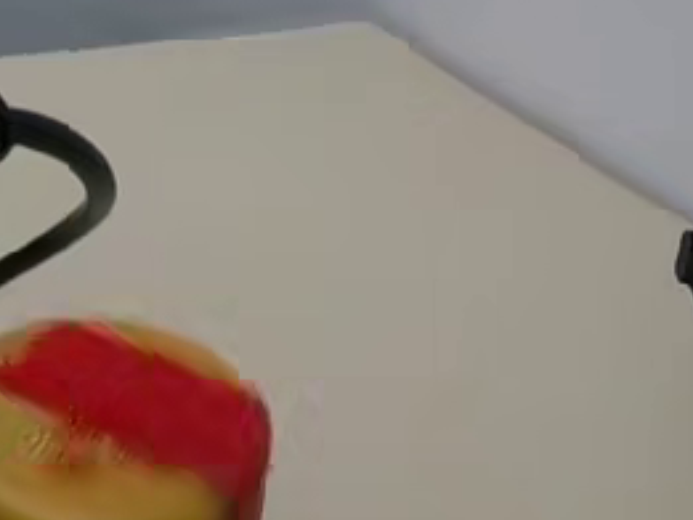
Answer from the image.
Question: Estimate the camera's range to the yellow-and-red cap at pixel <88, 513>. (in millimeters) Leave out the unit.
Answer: 82

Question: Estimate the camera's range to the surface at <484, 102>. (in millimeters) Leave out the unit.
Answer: 773

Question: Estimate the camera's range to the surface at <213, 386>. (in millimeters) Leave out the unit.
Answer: 93

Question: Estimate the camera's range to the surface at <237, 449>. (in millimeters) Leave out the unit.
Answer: 87

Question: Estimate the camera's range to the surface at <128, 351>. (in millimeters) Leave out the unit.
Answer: 93

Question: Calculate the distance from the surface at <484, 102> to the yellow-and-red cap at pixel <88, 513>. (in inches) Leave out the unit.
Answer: 28.1

